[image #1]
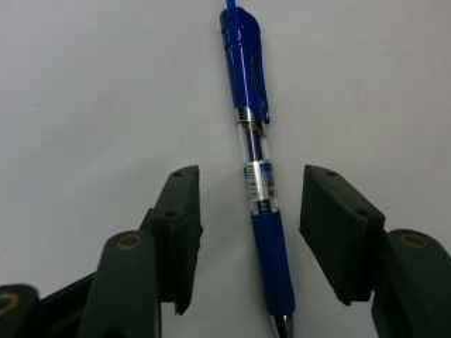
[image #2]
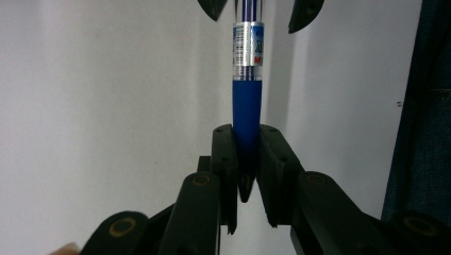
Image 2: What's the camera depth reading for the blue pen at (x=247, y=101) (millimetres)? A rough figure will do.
80 millimetres
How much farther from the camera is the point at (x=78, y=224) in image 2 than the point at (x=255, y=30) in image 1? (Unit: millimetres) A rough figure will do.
50 millimetres
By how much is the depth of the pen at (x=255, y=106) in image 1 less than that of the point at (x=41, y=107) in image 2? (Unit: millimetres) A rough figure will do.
46 millimetres
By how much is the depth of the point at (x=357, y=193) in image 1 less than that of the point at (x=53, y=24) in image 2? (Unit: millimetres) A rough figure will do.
79 millimetres
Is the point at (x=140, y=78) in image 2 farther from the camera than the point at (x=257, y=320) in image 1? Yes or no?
yes
